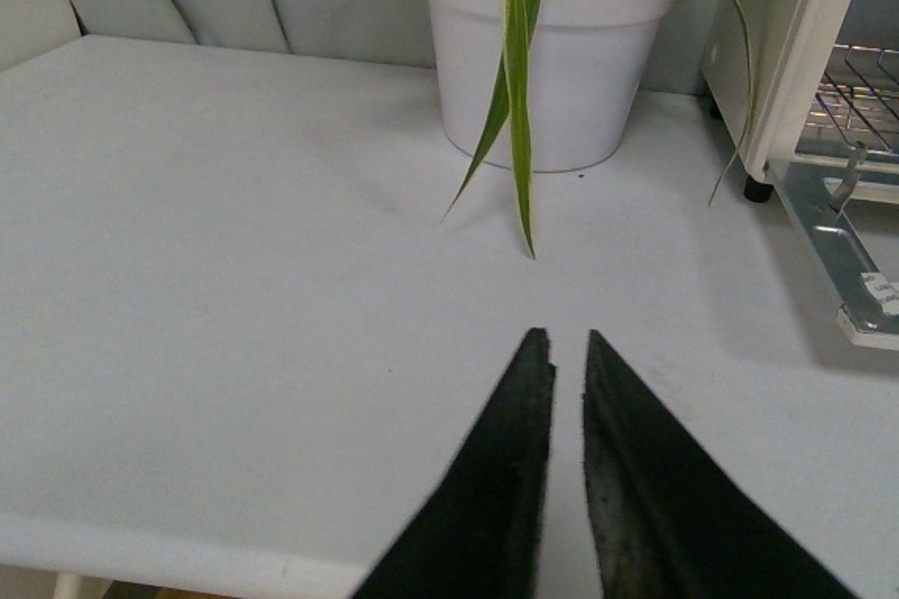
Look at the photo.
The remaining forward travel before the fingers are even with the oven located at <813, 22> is 27.8 centimetres.
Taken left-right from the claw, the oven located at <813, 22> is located 16.6 centimetres right.
